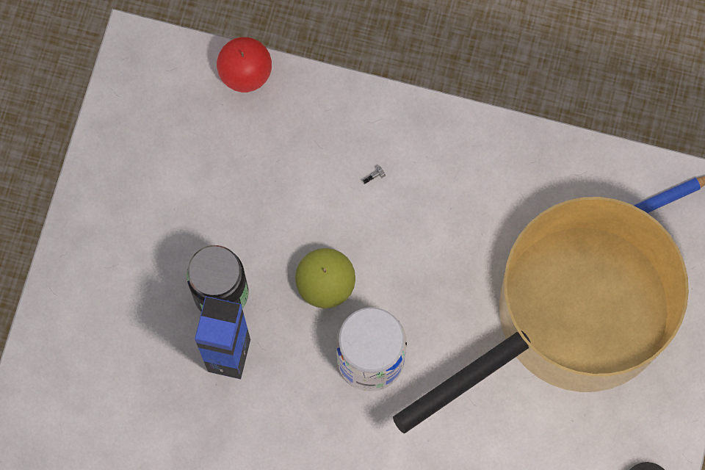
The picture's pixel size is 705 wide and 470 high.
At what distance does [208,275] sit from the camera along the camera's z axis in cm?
209.1

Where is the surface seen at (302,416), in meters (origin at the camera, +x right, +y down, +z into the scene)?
(-0.057, 0.204, 2.165)

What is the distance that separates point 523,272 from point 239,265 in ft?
1.107

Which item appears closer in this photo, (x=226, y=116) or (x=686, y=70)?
(x=226, y=116)

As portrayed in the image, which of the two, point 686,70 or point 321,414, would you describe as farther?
point 686,70

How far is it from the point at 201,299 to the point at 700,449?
0.582 meters

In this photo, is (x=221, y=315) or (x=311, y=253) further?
(x=311, y=253)

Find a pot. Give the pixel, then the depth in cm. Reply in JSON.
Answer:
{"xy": [579, 302], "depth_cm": 219.3}

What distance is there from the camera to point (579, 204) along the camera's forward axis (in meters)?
2.123

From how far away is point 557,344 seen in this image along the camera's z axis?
2181 millimetres

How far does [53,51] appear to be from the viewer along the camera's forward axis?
312.3cm

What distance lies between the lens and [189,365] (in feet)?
7.152

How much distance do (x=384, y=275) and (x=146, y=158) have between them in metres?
0.310

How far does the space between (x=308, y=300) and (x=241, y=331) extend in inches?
4.79

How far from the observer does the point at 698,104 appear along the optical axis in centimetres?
309.8

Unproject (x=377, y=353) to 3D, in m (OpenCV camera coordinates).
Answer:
(0.027, 0.127, 2.068)

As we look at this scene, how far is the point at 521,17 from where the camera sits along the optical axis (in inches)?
123.48

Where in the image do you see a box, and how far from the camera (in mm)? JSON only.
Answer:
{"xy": [222, 337], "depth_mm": 1995}

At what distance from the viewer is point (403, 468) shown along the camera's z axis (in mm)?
2150
